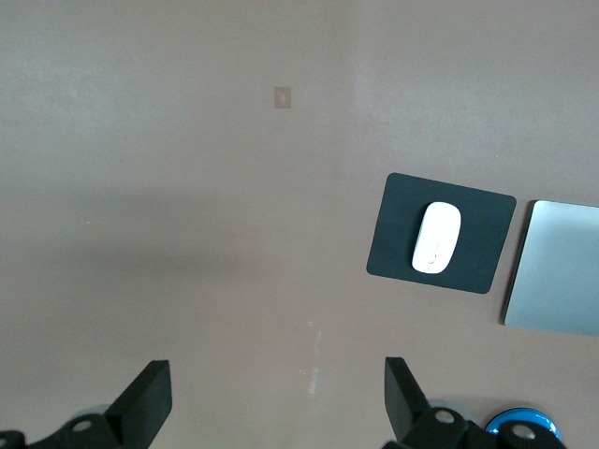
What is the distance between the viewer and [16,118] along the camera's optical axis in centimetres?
51.5

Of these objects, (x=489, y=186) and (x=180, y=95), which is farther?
(x=489, y=186)

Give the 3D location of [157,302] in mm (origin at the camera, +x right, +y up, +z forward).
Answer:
(-230, -118, 575)

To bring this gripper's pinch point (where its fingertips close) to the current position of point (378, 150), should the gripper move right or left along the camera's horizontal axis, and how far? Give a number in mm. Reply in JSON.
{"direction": "right", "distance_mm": 123}

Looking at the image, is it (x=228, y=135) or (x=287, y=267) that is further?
(x=287, y=267)

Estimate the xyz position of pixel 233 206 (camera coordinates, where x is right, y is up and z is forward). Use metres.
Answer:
(-0.104, 0.034, 0.548)

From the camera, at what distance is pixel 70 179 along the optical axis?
0.53 m

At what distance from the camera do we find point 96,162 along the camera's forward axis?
1.738 ft

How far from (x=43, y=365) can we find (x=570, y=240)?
87.0 centimetres

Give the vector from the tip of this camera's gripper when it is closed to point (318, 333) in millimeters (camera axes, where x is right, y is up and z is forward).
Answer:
(37, -109, 428)

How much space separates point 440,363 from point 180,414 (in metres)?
0.45

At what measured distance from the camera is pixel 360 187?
54.8cm

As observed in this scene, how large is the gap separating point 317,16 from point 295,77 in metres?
0.09

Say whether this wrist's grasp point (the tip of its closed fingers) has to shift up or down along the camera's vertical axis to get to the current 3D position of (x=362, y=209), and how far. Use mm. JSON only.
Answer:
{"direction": "up", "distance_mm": 92}

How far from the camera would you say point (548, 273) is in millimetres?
573

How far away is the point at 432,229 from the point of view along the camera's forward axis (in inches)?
21.38

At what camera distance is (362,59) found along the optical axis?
51.1 centimetres

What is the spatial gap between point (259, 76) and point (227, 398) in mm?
519

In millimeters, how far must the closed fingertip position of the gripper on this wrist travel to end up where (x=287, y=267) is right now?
405

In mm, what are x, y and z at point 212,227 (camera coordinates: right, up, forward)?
(-136, 1, 553)

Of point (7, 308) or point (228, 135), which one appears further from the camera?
point (7, 308)

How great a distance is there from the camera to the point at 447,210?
1.778 ft

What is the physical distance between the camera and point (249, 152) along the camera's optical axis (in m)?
0.53

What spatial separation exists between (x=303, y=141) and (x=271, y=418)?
46.6cm

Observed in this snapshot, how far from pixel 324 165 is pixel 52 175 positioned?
1.319 feet
